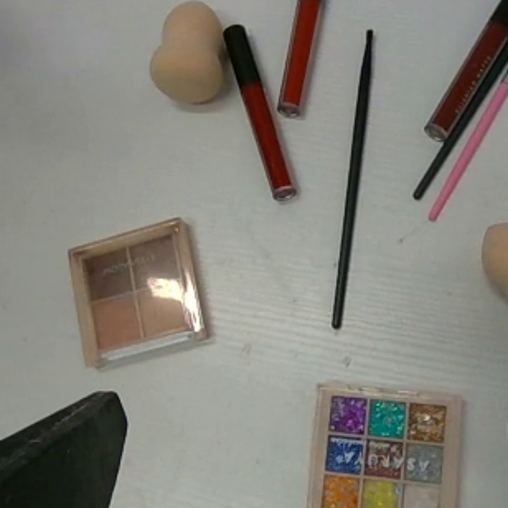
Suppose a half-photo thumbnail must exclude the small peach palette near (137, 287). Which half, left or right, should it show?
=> right
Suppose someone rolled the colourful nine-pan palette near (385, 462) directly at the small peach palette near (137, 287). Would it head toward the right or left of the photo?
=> left
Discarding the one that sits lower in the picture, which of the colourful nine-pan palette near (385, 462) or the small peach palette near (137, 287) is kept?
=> the small peach palette
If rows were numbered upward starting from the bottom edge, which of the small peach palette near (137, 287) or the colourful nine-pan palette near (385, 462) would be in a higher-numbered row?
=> the small peach palette
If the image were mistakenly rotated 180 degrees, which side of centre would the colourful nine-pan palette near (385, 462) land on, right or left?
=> left
